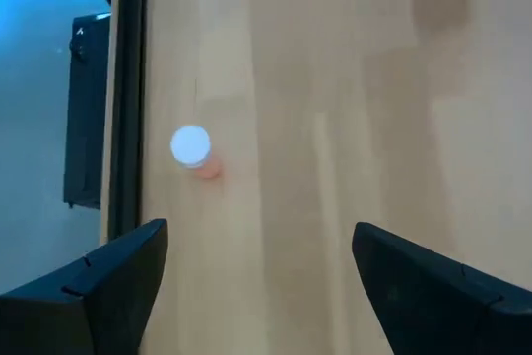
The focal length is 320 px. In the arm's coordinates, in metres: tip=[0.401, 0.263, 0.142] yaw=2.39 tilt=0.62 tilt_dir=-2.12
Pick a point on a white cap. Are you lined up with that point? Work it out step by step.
White cap: at (191, 138)
Going straight down, the gripper lands at: (273, 251)
Error right in the image ≈ -0.049 m
Error up in the image ≈ 0.070 m
Image right, in the arm's axes = (cos(yaw), sin(yaw)) = (cos(2.39), sin(2.39)) = (-0.731, 0.683)
Image up, in the arm's axes = (-sin(yaw), cos(yaw)) = (-0.683, -0.731)
Move = error right * image right + error up * image up = -0.049 * (-0.731, 0.683) + 0.070 * (-0.683, -0.731) = (-0.012, -0.085) m
New position = tip + move = (0.401, 0.263) + (-0.012, -0.085) = (0.389, 0.178) m
Length of the move = sqrt((-0.012)^2 + (-0.085)^2) = 0.086 m
Lined up (within 0.02 m)? 0.086 >= 0.02, so no
